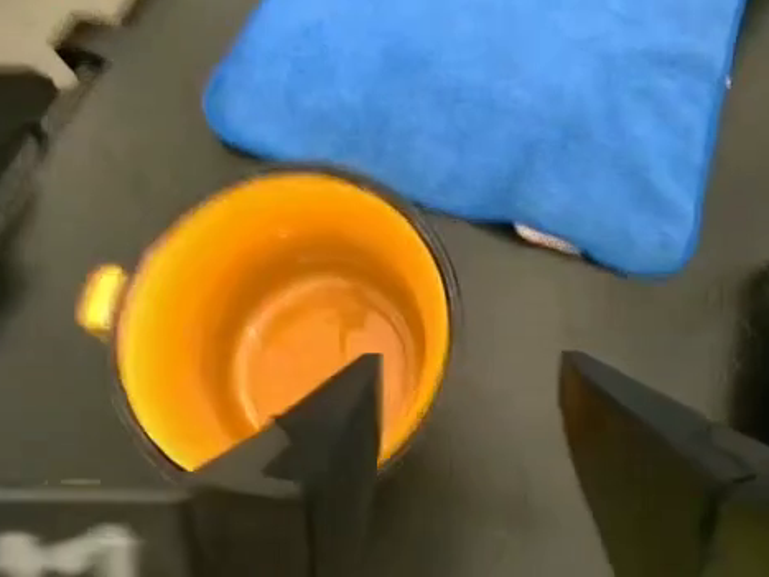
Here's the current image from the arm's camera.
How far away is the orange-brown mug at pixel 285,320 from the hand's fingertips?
15.5 cm.
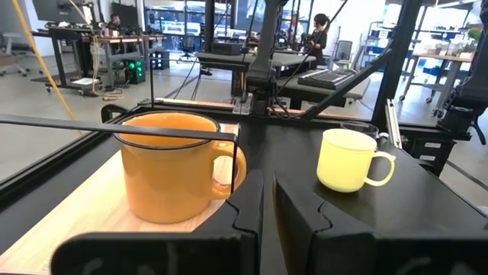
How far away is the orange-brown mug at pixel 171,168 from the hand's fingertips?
15.5 cm.
